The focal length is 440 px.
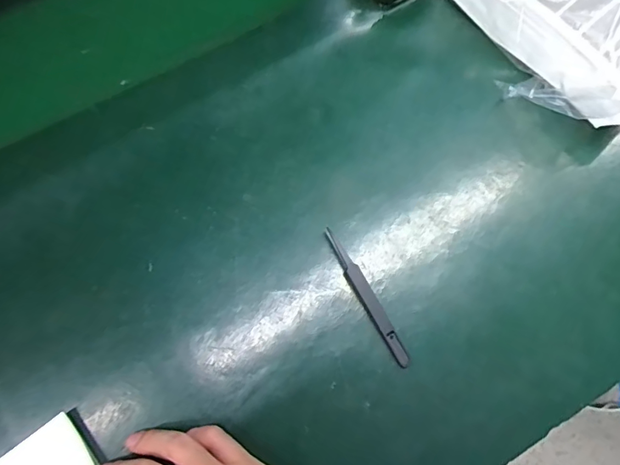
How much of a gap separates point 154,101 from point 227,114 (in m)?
0.061

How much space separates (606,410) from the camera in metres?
0.995

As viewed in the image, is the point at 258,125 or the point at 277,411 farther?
the point at 258,125

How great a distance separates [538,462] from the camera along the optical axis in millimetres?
976

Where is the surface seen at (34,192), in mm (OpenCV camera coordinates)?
(-220, -32, 353)

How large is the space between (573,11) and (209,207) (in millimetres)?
317

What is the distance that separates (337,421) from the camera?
31.1 cm

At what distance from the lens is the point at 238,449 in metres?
0.292

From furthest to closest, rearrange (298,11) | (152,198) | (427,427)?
(298,11)
(152,198)
(427,427)

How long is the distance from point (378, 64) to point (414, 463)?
310 millimetres

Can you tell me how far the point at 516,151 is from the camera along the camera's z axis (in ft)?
1.193

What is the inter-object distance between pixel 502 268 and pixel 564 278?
47mm

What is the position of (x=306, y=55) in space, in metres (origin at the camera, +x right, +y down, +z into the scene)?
(-0.003, -0.149, 0.372)

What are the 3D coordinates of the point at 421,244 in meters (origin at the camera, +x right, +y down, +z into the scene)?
(0.085, 0.009, 0.339)

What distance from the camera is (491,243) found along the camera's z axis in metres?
0.344

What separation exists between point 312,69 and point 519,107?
176 mm

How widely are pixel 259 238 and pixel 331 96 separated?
13.3 cm

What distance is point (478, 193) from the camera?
1.164 feet

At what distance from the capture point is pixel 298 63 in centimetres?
37.0

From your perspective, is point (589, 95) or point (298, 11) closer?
point (589, 95)

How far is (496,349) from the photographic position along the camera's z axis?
32.1cm

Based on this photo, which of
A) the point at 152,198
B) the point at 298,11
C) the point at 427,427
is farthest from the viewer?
the point at 298,11

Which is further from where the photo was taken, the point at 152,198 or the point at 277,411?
the point at 152,198
